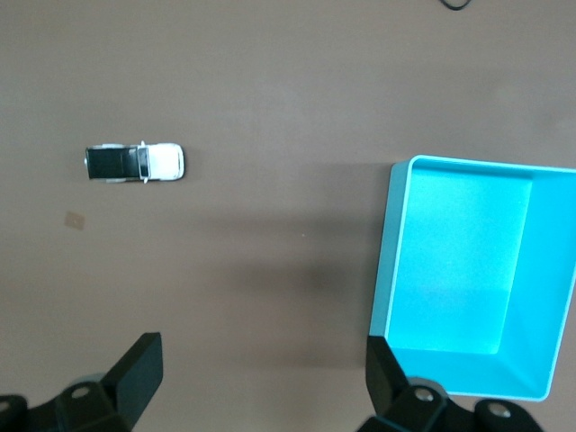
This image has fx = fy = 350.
Can I get the width of the jeep toy? Roughly is fine. Spell it out.
=> five centimetres
Work out how long the jeep toy is. Roughly is fine. Spell it out.
=> fourteen centimetres
Work out how far the bin seen at (392, 253) is from the jeep toy seen at (135, 164). Roughly is fine. Spell it out.
=> thirty-eight centimetres
Say the depth of the jeep toy. Roughly is fine. Spell it out.
=> forty-nine centimetres
